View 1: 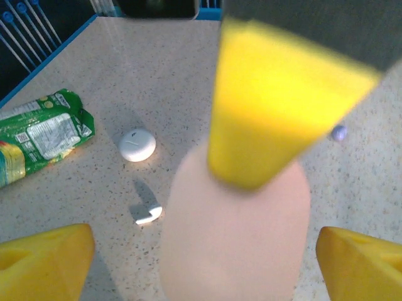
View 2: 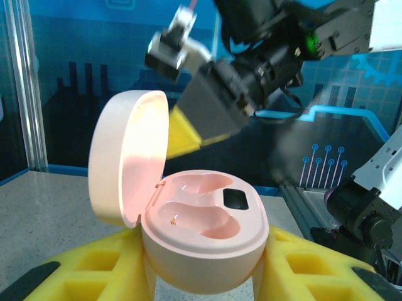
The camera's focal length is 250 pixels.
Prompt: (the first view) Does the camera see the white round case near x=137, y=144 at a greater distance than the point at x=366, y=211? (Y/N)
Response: Y.

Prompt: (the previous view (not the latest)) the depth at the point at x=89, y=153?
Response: Approx. 34.6 centimeters.

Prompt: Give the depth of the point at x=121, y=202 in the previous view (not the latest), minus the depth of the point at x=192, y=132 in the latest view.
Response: 10.4 centimeters.

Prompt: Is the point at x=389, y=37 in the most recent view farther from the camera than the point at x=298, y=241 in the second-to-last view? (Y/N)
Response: Y.

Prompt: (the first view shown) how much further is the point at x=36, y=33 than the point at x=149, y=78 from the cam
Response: Approx. 7.5 centimeters.

